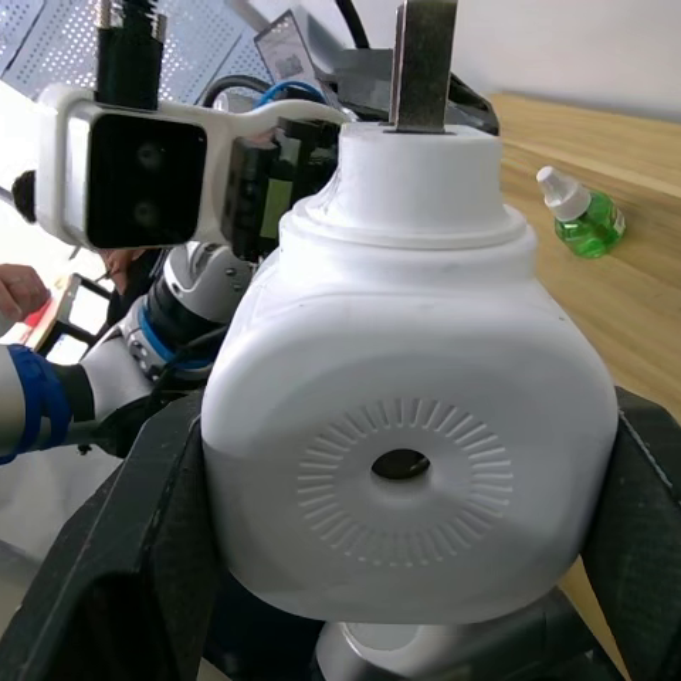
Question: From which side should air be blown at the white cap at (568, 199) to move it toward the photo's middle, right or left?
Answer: right

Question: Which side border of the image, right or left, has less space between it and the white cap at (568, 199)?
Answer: right

